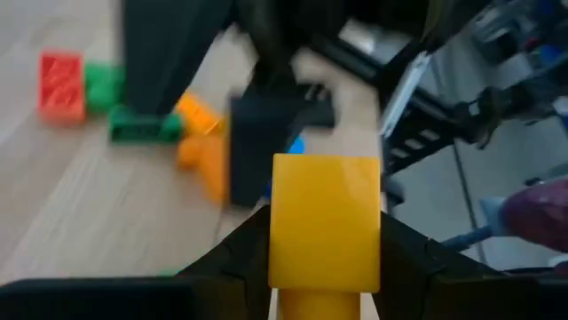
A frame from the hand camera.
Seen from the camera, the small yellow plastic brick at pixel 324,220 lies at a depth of 0.08 meters.
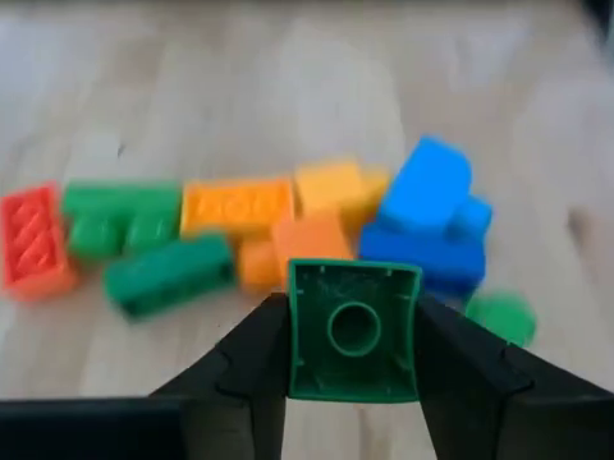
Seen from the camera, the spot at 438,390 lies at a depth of 0.08 meters.
